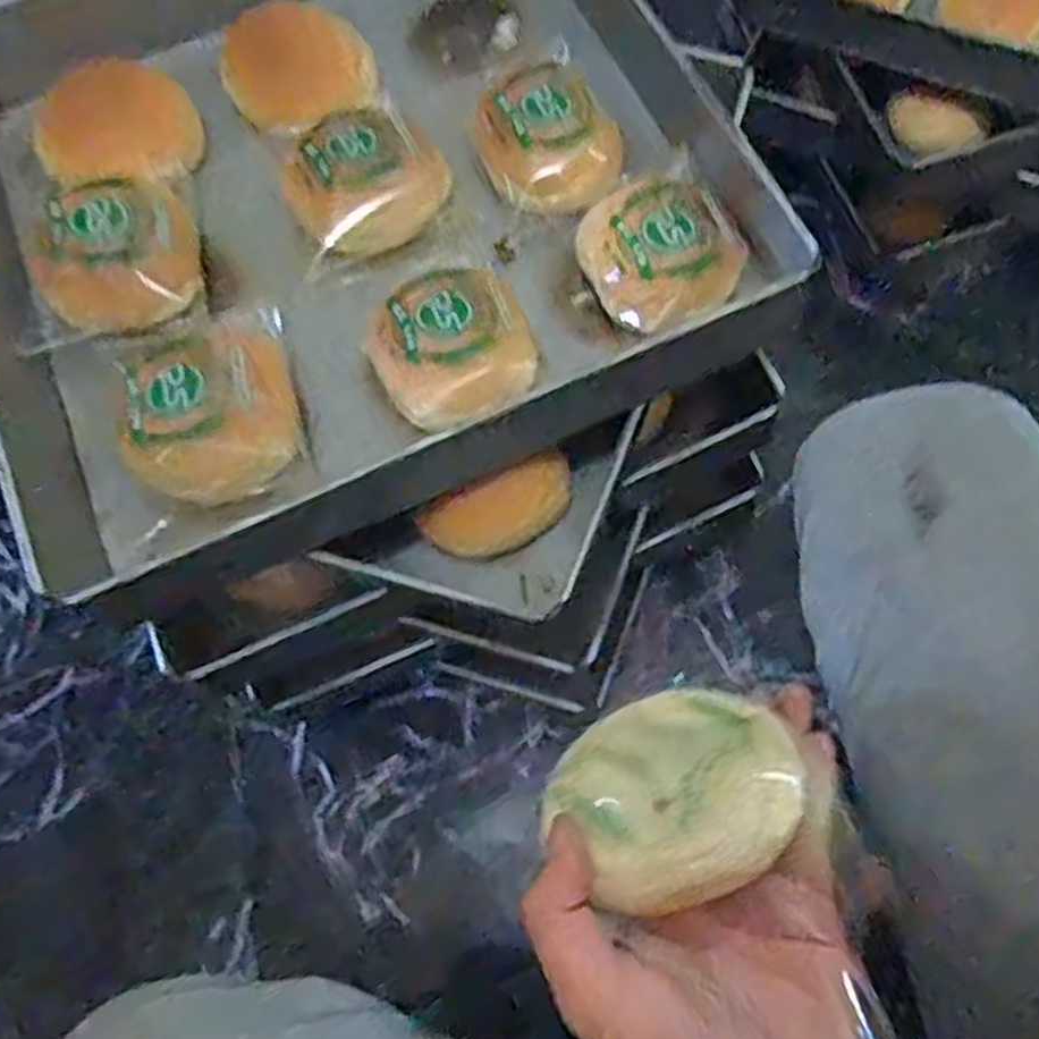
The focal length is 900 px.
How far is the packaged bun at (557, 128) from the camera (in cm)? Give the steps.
Endpoints: (548, 61), (548, 215)
Physical span: about 9.3 cm
Span in pixels = 215 - 61 = 154 px
Depth = focal length * physical span / span in pixels = 900 * 9.3 / 154 = 54.4 cm
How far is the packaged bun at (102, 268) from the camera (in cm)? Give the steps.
Endpoints: (22, 257), (202, 257)
Physical span: about 10.5 cm
Span in pixels = 202 - 22 = 180 px
Depth = focal length * physical span / span in pixels = 900 * 10.5 / 180 = 52.5 cm
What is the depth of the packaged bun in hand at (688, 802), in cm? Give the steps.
Endpoints: (540, 798), (805, 798)
Physical span: about 10.2 cm
Span in pixels = 805 - 540 = 265 px
Depth = focal length * physical span / span in pixels = 900 * 10.2 / 265 = 34.6 cm
